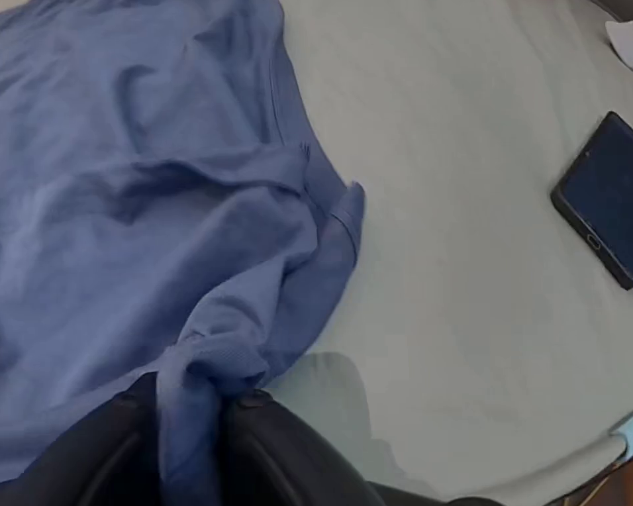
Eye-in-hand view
What is the depth value of the spot at 296,36?
A) 251 mm
B) 121 mm
A) 251 mm
Out of the spot at 263,83 and the spot at 159,424, which one is the farther away?
A) the spot at 263,83
B) the spot at 159,424
A) the spot at 263,83
Farther one, the spot at 23,455 or the spot at 142,212?
A) the spot at 142,212
B) the spot at 23,455
A) the spot at 142,212
So is the spot at 483,369 further from the camera than 300 mm, would you say?
A) No
B) Yes
A) No
